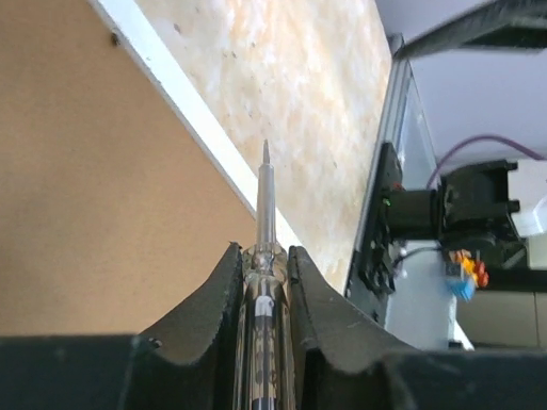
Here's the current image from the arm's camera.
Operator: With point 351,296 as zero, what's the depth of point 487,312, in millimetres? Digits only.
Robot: 4024
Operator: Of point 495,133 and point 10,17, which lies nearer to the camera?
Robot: point 10,17
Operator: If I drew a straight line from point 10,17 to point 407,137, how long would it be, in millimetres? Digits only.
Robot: 615
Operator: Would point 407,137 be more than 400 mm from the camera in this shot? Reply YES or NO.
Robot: YES.
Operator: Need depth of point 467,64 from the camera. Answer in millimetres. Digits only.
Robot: 721
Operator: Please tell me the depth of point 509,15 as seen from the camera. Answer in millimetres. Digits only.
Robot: 158
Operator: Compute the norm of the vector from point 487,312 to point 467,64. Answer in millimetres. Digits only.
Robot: 4357
